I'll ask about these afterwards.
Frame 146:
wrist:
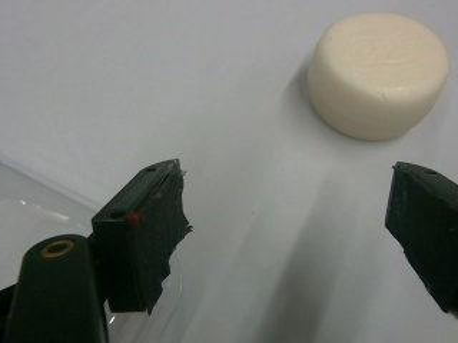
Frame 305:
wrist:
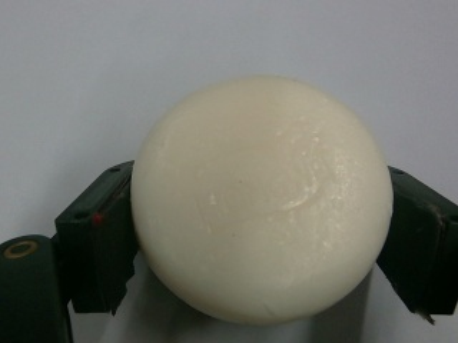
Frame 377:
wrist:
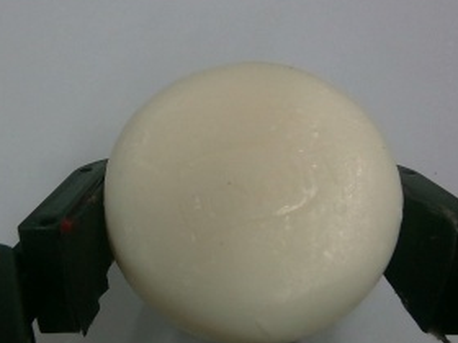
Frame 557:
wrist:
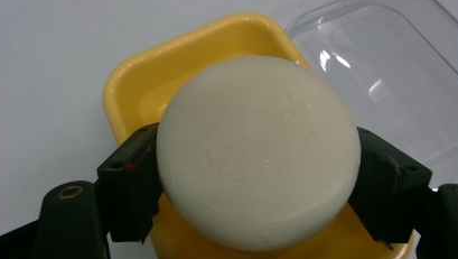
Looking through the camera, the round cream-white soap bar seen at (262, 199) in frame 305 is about 6.7 cm away.
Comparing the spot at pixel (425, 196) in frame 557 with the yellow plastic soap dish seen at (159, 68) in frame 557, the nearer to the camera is the spot at pixel (425, 196) in frame 557.
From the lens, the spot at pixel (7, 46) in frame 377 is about 16.3 cm away.
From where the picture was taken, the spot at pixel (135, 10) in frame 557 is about 17.4 cm away.
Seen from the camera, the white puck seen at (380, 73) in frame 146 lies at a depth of 13.3 cm.
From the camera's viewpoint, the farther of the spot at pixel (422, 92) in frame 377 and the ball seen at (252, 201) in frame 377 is the spot at pixel (422, 92) in frame 377.
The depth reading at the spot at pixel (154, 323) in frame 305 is 9.4 cm.
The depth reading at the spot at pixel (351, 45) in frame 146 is 14.1 cm.
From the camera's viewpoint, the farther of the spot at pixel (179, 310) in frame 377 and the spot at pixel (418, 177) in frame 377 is the spot at pixel (418, 177) in frame 377.
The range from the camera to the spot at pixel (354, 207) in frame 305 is 6.7 cm.
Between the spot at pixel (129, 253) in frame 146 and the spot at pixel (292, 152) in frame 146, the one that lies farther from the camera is the spot at pixel (292, 152) in frame 146.
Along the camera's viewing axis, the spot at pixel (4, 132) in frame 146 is 17.8 cm out.
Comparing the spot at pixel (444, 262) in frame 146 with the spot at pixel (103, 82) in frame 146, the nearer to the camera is the spot at pixel (444, 262) in frame 146.
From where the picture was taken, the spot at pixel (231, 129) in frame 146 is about 16.9 cm away.
